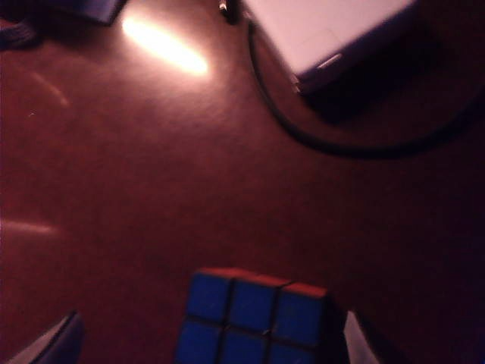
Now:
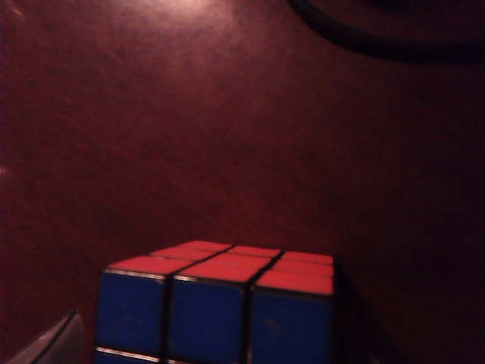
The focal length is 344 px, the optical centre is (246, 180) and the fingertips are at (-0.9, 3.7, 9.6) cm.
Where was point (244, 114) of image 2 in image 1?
[247, 188]
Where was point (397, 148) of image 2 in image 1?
[345, 212]
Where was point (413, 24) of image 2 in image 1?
[350, 134]
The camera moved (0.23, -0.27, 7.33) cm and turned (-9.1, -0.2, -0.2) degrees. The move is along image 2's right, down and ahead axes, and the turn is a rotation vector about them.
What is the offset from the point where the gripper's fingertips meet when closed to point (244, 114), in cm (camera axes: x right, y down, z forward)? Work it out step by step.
Same point in image 1: (247, 188)
Lens distortion: small
With the camera's turn undone = (247, 188) rotated by (9.1, 0.2, 0.2) degrees = (248, 133)
Parallax in y = 133 - 114 = 19 px
Pixels from centre = 133 - 180 = -47 px
Depth = (focal length · move down - pixels from centre · move ahead) / parallax = (344 · (-0.27) - (-47) · 7.33) / 19 = (-92.88 - (-344.51)) / 19 = 251.63 / 19 = 13.2 cm
Right of the camera = (x - centre x) · depth / focal length = (244 - 246) · 13.2 / 344 = -0.1 cm
Down from the camera = (y - centre y) · depth / focal length = (114 - 180) · 13.2 / 344 = -2.5 cm
Offset = (right, down, depth) - fingertips = (-0.1, -2.5, 13.2) - (-0.9, 3.7, 9.6) = (0.8, -6.2, 3.6) cm
Would closing now pinch that exact spot? no
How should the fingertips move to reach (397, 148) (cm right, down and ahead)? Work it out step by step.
Same point in image 1: (345, 212)
Lens distortion: small
With the camera's turn undone = (345, 212) rotated by (9.1, 0.2, 0.2) degrees = (346, 158)
Parallax in x = 346 - 397 = -51 px
Pixels from centre = 346 - 246 = 100 px
Depth = (focal length · move right - pixels from centre · move ahead) / parallax = (344 · 0.23 - 100 · 7.33) / (-51) = (79.12 - 733) / (-51) = -653.88 / (-51) = 12.8 cm
Right of the camera = (x - centre x) · depth / focal length = (397 - 246) · 12.8 / 344 = 5.6 cm
Down from the camera = (y - centre y) · depth / focal length = (148 - 180) · 12.8 / 344 = -1.2 cm
Offset = (right, down, depth) - fingertips = (5.6, -1.2, 12.8) - (-0.9, 3.7, 9.6) = (6.5, -4.9, 3.2) cm
Would closing now pinch that exact spot? no
